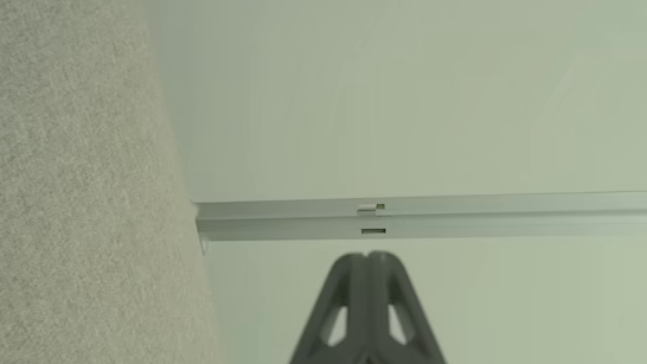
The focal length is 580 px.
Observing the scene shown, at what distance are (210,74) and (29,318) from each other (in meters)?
0.526

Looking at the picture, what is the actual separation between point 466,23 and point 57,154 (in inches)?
20.42

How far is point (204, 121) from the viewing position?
746 mm

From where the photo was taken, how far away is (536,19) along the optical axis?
2.128 ft

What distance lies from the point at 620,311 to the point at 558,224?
0.631 feet

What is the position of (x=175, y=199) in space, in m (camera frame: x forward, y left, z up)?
(0.382, 0.096, -0.012)

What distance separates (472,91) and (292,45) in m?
0.220

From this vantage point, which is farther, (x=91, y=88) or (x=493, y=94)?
(x=493, y=94)

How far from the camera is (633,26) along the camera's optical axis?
0.640 meters

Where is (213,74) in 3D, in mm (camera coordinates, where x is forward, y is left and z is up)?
(714, 131, 129)

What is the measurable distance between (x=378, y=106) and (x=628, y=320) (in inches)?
19.96

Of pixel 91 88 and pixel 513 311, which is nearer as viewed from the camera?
pixel 91 88

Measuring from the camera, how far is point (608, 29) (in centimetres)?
64.4

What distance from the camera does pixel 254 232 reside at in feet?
2.685

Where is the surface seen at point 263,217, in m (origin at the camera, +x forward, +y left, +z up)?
(0.808, 0.082, -0.050)

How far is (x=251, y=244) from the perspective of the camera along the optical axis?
0.839 metres

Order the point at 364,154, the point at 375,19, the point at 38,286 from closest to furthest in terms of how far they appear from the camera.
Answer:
1. the point at 38,286
2. the point at 375,19
3. the point at 364,154

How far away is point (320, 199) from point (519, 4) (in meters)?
0.341

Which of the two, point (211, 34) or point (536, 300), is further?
point (536, 300)

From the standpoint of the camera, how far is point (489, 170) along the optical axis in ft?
2.424

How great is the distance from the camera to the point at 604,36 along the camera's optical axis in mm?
647

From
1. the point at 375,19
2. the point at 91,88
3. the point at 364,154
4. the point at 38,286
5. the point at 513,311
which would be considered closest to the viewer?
the point at 38,286

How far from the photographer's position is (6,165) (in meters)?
0.217
